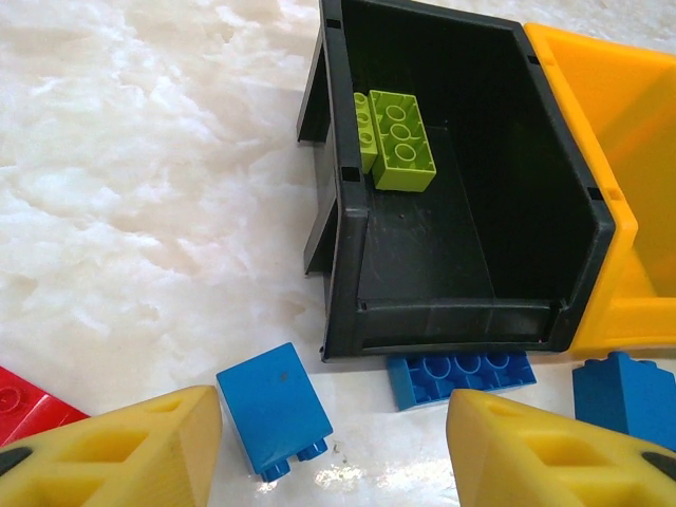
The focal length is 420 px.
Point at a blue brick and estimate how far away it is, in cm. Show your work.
Pixel: (280, 419)
Edge pixels: (253, 358), (295, 455)
Apparent size = √((295 − 253)² + (455 − 358)²) = 106 px
Physical size ≈ 3.9 cm
Distance from the camera = focal length × physical size ÷ apparent size = 420 × 3.9 ÷ 106 = 15.5 cm
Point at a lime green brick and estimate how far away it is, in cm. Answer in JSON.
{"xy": [405, 168], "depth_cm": 24.3}
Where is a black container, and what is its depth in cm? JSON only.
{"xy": [484, 261], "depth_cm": 24.7}
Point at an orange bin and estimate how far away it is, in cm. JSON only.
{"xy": [614, 89], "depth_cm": 27.2}
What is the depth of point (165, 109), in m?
0.25
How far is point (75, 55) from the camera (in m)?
0.25
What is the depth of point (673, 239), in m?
0.26
